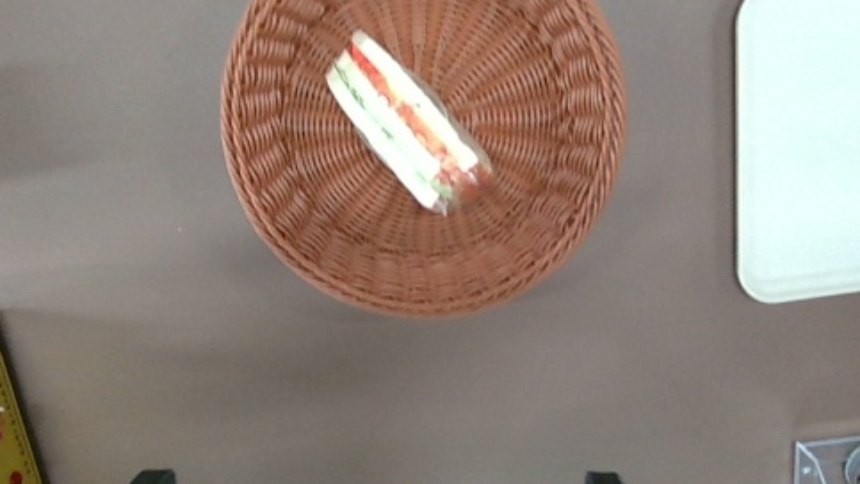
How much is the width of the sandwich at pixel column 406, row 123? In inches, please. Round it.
2 in
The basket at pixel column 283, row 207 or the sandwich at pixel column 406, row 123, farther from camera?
The basket sits farther back.
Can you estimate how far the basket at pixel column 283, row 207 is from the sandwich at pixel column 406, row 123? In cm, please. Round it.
approx 13 cm
